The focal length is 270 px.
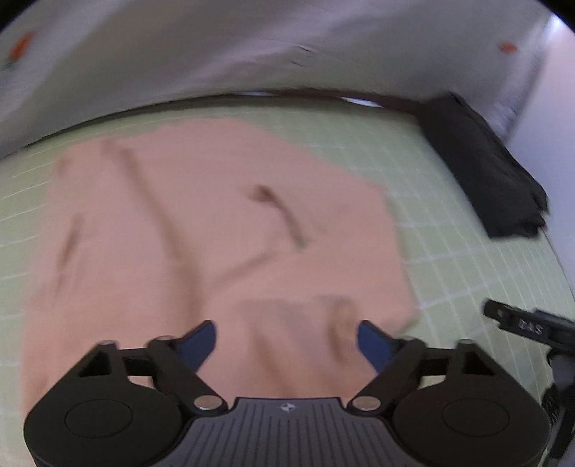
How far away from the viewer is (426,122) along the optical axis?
378mm

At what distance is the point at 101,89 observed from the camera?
27.2cm

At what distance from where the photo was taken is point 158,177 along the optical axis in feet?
0.880

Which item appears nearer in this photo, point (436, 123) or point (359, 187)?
point (359, 187)

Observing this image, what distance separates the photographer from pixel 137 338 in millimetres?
174

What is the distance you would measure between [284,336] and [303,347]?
0.017 meters

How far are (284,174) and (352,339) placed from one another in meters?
0.197

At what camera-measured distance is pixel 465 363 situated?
76mm

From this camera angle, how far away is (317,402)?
0.062 metres

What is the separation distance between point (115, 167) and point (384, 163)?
35.8 centimetres

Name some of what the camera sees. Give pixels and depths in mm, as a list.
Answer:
- peach-pink knitted sweater [216,229]: 243 mm

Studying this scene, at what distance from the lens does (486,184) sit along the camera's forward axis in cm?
30.4

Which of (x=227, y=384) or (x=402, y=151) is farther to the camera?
(x=402, y=151)

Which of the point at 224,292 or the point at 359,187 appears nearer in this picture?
the point at 224,292

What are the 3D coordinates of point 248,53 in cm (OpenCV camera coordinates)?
(-5.6, -29.6, 29.7)

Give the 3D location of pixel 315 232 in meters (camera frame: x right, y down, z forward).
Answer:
(0.027, -0.026, 0.259)

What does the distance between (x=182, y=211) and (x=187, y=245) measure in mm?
44

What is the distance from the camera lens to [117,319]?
0.177m
